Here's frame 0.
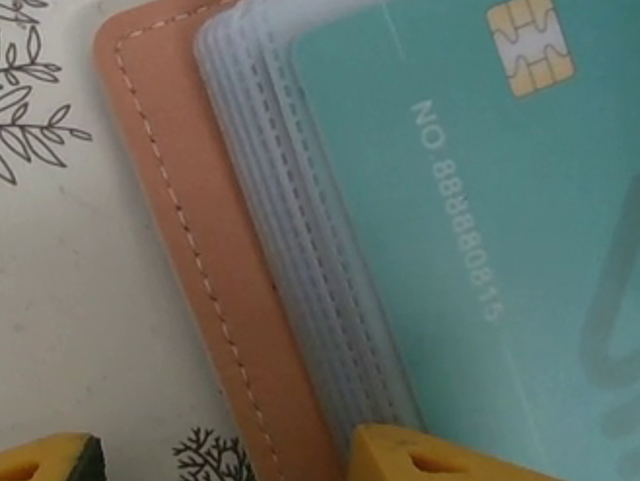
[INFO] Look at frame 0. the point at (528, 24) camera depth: 10 centimeters
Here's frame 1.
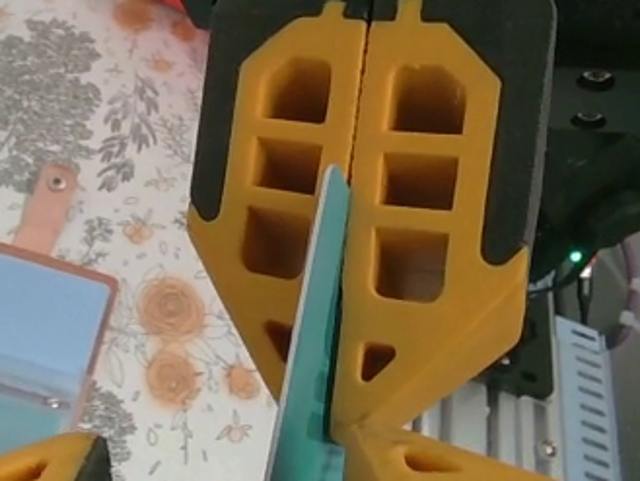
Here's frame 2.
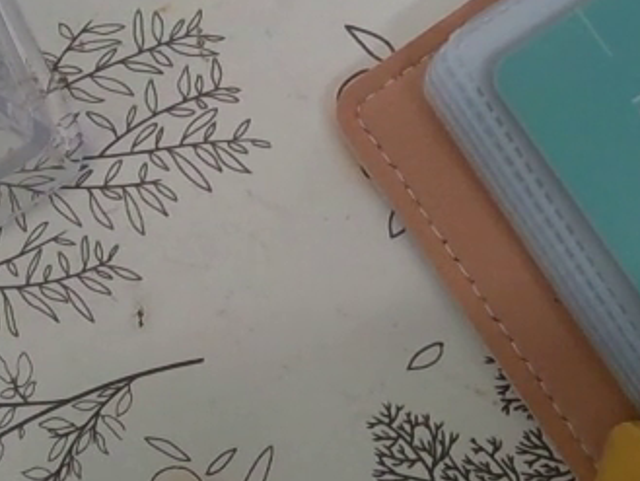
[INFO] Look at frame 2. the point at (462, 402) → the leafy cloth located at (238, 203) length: 4 centimeters
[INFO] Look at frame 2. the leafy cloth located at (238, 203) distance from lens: 11 centimeters
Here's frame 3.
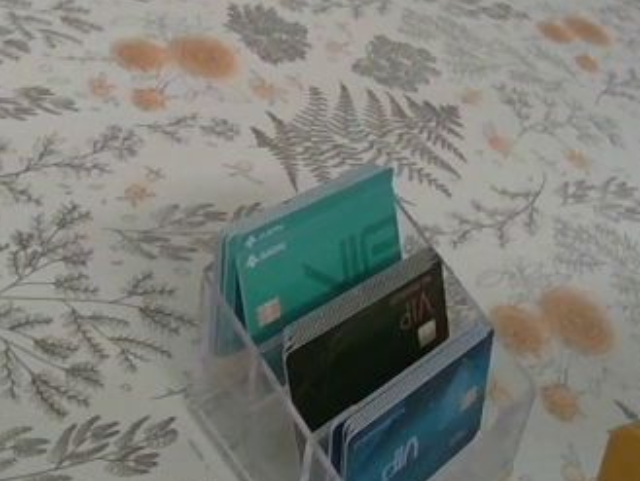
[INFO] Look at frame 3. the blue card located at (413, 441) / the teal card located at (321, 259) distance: 7 centimeters
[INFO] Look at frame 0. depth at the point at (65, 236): 9 centimeters
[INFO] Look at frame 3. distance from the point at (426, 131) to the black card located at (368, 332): 22 centimeters
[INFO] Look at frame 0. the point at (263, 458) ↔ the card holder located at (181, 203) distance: 3 centimeters
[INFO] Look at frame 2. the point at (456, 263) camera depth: 11 centimeters
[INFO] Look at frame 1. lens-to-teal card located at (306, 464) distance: 11 centimeters
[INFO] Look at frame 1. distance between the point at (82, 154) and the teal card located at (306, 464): 39 centimeters
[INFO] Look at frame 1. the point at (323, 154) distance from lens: 12 centimeters
